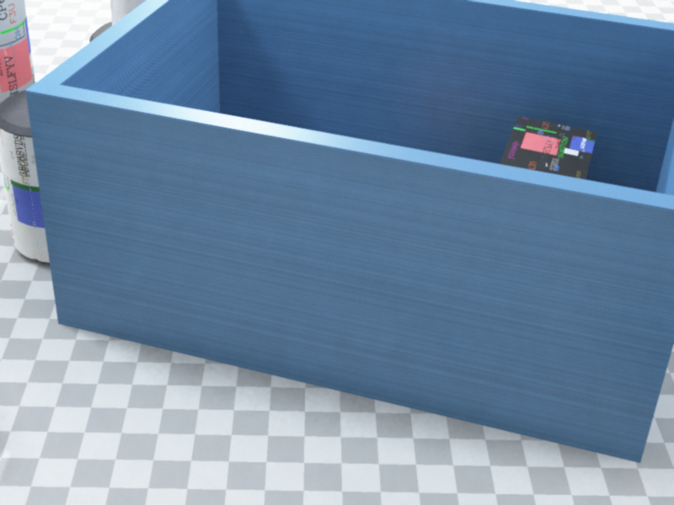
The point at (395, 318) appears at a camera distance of 60.7 centimetres.
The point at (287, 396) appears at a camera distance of 64.6 centimetres.
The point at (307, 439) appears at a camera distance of 61.5 centimetres.
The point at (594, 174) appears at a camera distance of 79.1 centimetres.
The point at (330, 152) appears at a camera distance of 56.1 centimetres.
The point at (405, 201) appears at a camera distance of 56.3 centimetres.
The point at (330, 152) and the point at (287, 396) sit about 16.8 centimetres from each other.
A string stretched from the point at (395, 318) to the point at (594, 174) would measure 26.3 centimetres.
